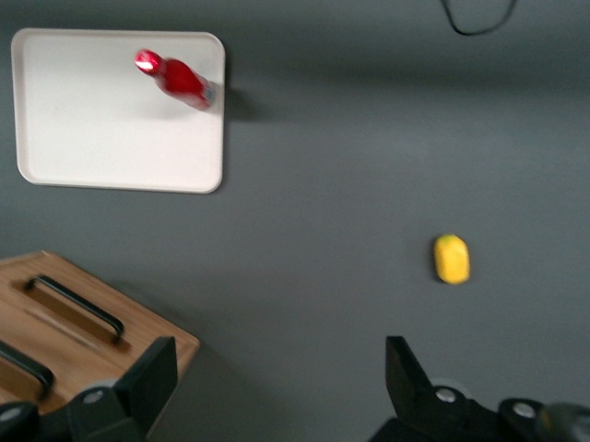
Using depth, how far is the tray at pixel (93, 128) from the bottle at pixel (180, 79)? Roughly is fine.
A straight line from the tray at pixel (93, 128) to the bottle at pixel (180, 79) would be 26 cm long.
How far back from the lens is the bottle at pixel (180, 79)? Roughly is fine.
The camera is separated from the bottle at pixel (180, 79) by 48 cm.
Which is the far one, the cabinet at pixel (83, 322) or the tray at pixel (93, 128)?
From the camera's viewpoint, the farther of the cabinet at pixel (83, 322) and the tray at pixel (93, 128) is the tray.
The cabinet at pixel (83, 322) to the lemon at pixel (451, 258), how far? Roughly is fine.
The cabinet at pixel (83, 322) and the lemon at pixel (451, 258) sit about 58 cm from each other.
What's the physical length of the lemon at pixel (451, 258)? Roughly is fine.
In real life, the lemon at pixel (451, 258) is about 8 cm long.
